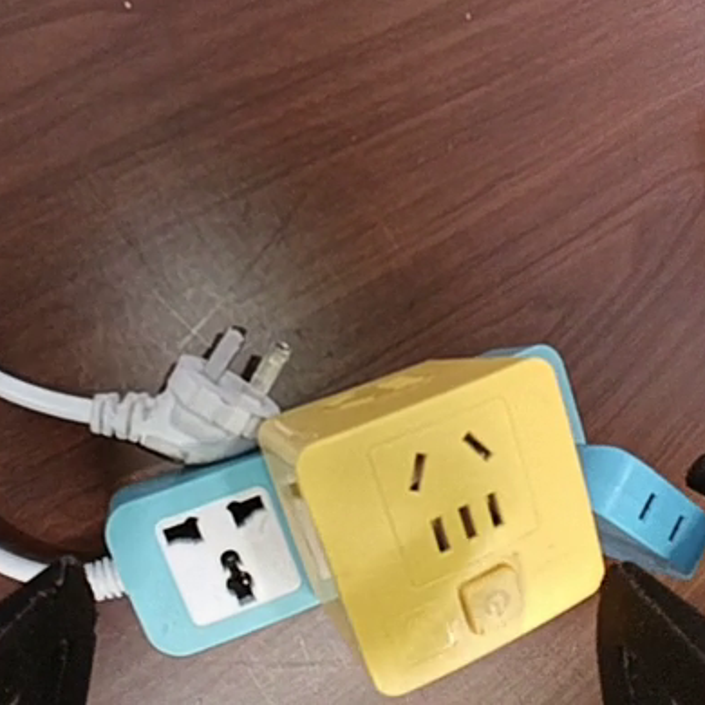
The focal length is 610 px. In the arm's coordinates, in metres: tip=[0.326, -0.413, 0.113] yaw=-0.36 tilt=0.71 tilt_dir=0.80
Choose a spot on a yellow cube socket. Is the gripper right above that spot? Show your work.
Yellow cube socket: at (429, 483)
Going straight down, the gripper lands at: (322, 584)
Offset right in the image ≈ 0.020 m
Offset up in the image ≈ 0.019 m
Image right, in the arm's axes = (cos(yaw), sin(yaw)) = (cos(-0.36), sin(-0.36)) = (0.936, -0.352)
Image up, in the arm's axes = (-sin(yaw), cos(yaw)) = (0.352, 0.936)
Move = offset right * image right + offset up * image up = 0.020 * (0.936, -0.352) + 0.019 * (0.352, 0.936) = (0.025, 0.011) m
New position = tip + move = (0.326, -0.413) + (0.025, 0.011) = (0.351, -0.402) m
Distance to move = sqrt(0.025^2 + 0.011^2) = 0.027 m
Lined up (within 0.02 m)? 0.027 >= 0.02, so no
